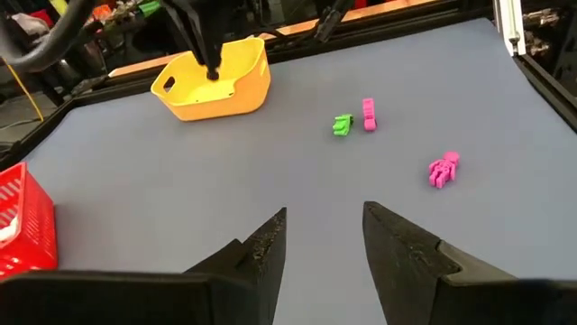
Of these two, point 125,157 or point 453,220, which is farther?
point 125,157

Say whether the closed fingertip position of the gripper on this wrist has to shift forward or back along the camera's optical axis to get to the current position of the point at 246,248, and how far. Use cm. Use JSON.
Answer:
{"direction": "back", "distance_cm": 4.0}

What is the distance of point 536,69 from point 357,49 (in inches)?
8.69

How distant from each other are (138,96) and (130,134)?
135 mm

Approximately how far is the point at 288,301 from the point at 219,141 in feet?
0.727

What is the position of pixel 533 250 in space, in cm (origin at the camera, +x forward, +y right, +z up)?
(18.1, 15.2, -5.3)

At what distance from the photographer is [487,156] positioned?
0.240 m

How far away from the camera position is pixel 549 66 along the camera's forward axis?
1.416 feet

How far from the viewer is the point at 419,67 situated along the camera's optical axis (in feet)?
1.181

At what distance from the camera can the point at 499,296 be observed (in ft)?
0.139

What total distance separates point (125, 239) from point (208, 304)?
11.51 inches

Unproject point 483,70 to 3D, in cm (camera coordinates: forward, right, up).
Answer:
(32.2, 21.5, 10.6)

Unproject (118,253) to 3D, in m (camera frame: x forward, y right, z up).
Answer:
(0.272, -0.162, -0.082)

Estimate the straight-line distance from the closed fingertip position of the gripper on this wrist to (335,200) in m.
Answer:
0.143

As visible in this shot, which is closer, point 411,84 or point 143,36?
point 411,84

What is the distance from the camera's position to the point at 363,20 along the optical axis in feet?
1.535

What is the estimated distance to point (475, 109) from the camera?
0.282m

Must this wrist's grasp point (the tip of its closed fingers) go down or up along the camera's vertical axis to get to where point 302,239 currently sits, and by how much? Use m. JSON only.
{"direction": "down", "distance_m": 0.039}

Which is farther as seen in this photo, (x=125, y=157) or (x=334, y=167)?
(x=125, y=157)

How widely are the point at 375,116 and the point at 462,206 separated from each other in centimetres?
13.5

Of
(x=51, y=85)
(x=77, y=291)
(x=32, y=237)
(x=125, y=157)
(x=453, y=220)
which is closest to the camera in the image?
(x=77, y=291)

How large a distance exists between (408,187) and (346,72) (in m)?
0.214

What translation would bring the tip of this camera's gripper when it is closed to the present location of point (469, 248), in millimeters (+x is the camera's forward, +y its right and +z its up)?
(83, 108, -36)

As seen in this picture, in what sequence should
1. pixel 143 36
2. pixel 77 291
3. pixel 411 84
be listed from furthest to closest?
pixel 143 36, pixel 411 84, pixel 77 291

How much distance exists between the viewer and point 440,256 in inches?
2.53

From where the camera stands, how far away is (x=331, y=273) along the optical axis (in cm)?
20.5

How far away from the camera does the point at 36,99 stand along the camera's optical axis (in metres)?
3.337
